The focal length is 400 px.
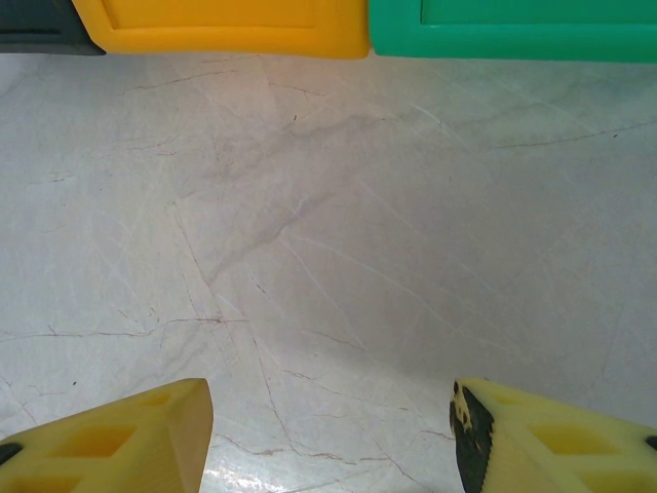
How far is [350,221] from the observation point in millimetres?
151

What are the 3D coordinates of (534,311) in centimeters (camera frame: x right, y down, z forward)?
(6.6, 2.0, 12.5)

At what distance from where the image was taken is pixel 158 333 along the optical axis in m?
0.176

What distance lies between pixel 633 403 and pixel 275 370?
0.114 meters

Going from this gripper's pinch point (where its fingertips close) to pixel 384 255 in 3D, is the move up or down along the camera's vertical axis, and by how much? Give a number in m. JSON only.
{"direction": "up", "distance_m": 0.032}

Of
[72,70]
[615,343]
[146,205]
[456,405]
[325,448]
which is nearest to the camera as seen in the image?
[456,405]

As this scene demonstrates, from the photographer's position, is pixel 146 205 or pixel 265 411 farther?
pixel 146 205

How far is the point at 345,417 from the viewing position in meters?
0.142

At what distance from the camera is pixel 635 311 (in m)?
0.116

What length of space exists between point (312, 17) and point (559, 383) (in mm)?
135

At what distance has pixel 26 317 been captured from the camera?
20.7 cm

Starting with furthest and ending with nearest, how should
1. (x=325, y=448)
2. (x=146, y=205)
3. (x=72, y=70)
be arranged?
(x=72, y=70) → (x=146, y=205) → (x=325, y=448)

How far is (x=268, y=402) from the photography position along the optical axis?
6.03 inches

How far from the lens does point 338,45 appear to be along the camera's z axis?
12.7 centimetres

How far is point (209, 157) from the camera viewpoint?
7.01 inches

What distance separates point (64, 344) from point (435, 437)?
17.6 cm

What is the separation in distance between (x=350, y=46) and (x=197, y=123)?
88 mm

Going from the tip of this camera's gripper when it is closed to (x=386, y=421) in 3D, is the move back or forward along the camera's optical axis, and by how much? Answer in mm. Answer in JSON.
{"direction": "forward", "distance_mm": 44}

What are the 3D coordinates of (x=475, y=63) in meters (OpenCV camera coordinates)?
(0.054, -0.065, 0.142)

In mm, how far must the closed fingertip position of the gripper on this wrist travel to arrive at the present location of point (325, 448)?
62

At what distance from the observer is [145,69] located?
200 mm

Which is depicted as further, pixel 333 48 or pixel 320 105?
pixel 320 105

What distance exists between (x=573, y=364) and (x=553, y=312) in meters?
0.016

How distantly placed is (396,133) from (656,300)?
9.6cm

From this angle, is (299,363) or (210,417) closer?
(210,417)

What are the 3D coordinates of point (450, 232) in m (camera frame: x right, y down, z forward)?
(0.043, -0.005, 0.137)

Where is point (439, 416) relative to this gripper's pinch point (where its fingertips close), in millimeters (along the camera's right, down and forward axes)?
(36, 20, 38)
